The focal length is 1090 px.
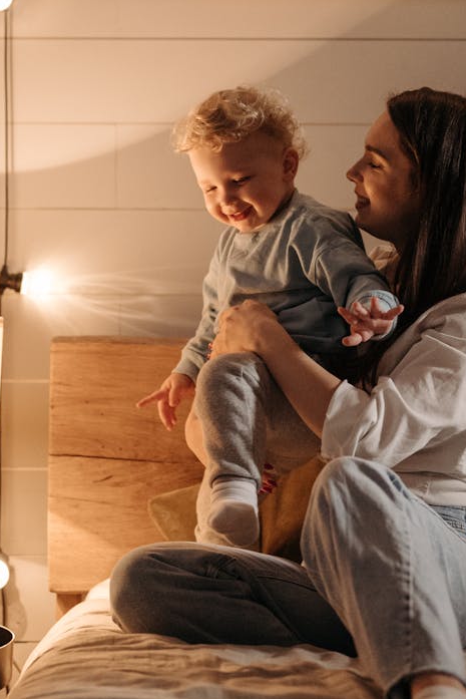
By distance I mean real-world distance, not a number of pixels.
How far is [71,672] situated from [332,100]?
1.56 meters

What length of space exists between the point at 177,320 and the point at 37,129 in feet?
1.80

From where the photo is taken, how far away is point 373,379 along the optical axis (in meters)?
1.76

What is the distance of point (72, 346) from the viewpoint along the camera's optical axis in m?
2.36

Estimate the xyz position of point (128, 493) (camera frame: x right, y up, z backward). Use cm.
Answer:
(-22, -30, -234)

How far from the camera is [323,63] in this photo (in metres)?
2.52

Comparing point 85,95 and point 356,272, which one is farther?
point 85,95

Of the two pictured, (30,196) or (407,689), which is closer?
(407,689)

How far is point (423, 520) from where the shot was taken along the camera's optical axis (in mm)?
1381

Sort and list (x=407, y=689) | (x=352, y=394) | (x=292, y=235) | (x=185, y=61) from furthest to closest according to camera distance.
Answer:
(x=185, y=61) → (x=292, y=235) → (x=352, y=394) → (x=407, y=689)

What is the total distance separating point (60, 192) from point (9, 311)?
299 mm

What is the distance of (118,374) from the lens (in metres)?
2.36

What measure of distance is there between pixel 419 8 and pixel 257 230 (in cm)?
90

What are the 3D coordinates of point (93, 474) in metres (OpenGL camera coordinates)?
(-0.30, -0.27, -2.35)

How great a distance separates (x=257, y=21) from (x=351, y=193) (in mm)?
457

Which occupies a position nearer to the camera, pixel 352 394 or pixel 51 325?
pixel 352 394

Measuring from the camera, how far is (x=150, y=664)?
139 centimetres

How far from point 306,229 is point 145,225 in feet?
2.53

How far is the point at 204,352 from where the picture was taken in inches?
81.2

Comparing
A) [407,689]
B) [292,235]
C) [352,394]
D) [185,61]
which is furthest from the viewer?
[185,61]

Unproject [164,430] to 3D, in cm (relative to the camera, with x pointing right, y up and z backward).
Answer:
(-14, -17, -235)

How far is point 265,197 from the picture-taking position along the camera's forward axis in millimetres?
1900

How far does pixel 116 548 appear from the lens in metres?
2.33
